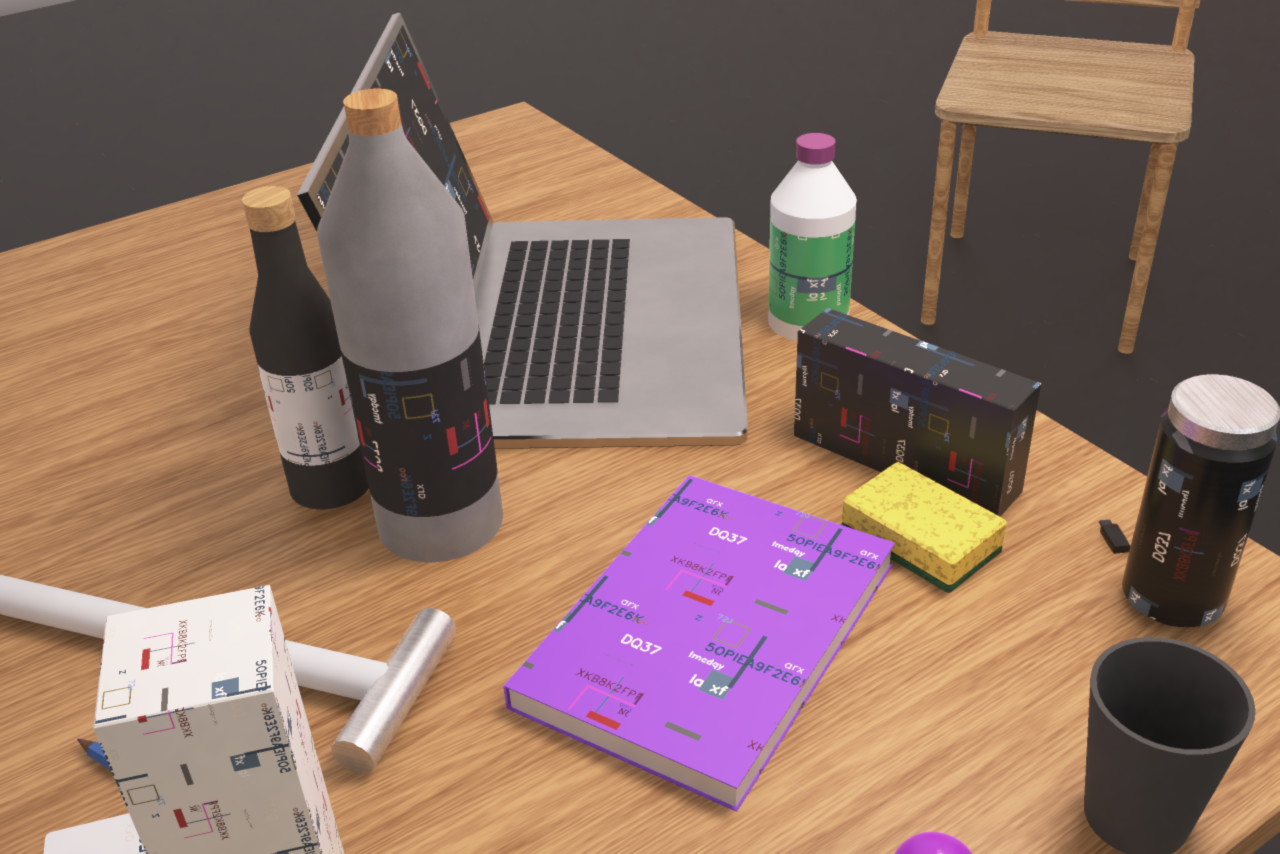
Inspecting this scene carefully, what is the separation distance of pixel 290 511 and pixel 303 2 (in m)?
3.90

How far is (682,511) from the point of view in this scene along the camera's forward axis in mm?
892

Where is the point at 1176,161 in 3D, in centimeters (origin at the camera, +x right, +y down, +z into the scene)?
(130.5, -64.6, 320.2)

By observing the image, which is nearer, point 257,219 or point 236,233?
point 257,219

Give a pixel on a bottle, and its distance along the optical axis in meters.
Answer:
[301, 361], 0.868 meters

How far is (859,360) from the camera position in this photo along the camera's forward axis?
0.91 m

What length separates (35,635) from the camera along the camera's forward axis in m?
0.85

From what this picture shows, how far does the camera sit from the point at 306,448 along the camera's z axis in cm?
90.9

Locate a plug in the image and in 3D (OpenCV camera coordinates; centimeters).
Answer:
(1114, 537), at (31.5, 7.3, 87.4)

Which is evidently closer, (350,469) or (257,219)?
(257,219)

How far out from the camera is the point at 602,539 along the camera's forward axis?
35.56 inches

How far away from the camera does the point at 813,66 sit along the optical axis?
12.438 feet

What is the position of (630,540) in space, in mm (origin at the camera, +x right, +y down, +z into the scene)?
(-7, 78, 901)

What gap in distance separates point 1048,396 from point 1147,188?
1.985 ft

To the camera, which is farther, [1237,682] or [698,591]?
[698,591]

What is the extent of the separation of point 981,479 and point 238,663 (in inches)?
20.90

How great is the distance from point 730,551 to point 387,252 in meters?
0.29

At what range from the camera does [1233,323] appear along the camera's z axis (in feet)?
8.55

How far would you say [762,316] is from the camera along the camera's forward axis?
113.0 cm
